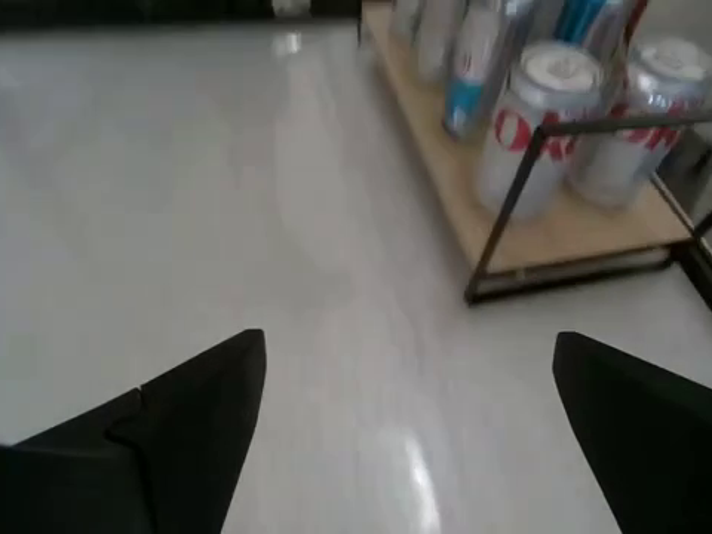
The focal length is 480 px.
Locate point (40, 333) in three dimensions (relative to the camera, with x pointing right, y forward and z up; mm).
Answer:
(-243, 372, -51)

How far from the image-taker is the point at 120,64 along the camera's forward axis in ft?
1.84

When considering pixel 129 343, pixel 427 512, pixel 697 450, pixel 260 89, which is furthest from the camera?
pixel 260 89

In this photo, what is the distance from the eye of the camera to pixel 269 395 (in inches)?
13.88

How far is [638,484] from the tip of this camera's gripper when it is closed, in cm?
4.9

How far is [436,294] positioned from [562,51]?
0.676 ft

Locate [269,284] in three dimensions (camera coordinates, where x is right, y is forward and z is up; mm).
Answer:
(-73, 408, -15)

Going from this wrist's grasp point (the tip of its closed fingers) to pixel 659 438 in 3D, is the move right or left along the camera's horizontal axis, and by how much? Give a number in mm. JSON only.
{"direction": "right", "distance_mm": 33}

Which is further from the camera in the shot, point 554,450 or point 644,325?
point 644,325

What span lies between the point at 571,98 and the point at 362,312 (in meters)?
0.22

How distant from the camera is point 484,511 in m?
0.31

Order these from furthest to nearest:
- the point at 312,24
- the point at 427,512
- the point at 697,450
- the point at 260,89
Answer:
1. the point at 312,24
2. the point at 260,89
3. the point at 427,512
4. the point at 697,450

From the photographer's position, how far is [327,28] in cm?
64.0

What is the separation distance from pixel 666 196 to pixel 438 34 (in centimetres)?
26.6

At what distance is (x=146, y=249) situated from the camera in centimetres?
42.0

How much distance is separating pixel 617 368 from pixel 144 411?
0.08 metres

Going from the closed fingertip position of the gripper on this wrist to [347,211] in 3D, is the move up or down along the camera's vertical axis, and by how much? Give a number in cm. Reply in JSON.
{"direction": "up", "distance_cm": 7.2}

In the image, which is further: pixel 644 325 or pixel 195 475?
pixel 644 325

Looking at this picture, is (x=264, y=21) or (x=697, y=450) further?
(x=264, y=21)

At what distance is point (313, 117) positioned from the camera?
527 mm

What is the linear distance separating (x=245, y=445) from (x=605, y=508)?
319mm

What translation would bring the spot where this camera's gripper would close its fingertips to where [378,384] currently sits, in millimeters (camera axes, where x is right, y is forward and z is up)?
(4, 253, -70)

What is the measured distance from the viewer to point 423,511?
311 mm

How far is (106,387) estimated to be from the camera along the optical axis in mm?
350

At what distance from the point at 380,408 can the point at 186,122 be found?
0.36 m

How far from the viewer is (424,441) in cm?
33.8

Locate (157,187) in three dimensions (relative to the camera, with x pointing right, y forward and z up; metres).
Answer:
(-0.187, 0.458, 0.075)
